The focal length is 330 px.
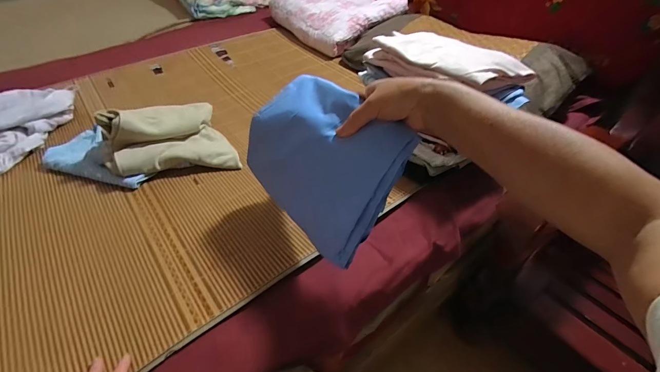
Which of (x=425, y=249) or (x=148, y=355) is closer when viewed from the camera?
(x=148, y=355)

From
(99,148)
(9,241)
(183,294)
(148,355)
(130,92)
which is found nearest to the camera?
(148,355)

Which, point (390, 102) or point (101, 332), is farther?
point (101, 332)

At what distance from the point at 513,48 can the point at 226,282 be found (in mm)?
931

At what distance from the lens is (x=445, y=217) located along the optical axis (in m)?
0.608

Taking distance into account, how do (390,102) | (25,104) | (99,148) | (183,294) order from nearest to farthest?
(390,102) → (183,294) → (99,148) → (25,104)

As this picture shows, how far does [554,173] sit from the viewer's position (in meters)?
0.288

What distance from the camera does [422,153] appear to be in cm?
64.1

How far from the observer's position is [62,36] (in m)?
1.328

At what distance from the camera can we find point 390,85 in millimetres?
375

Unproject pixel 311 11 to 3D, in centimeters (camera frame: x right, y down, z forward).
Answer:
(-6.5, -62.1, 116.1)

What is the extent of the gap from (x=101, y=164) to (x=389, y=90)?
59.7 centimetres

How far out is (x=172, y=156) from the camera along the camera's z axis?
2.175ft

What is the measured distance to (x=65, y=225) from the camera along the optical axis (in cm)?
58.3

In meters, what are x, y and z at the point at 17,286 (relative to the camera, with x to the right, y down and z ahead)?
(-0.467, 0.150, 0.488)

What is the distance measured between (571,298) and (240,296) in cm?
59.5

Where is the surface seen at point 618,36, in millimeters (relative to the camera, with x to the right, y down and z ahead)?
(683, -354, 774)

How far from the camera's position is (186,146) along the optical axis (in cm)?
70.0

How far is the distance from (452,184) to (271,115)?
362 millimetres

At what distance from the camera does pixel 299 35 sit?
1182 mm

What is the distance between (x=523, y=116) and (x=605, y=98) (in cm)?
76.3

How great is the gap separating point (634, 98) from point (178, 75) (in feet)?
4.026

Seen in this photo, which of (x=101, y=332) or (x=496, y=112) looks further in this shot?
(x=101, y=332)
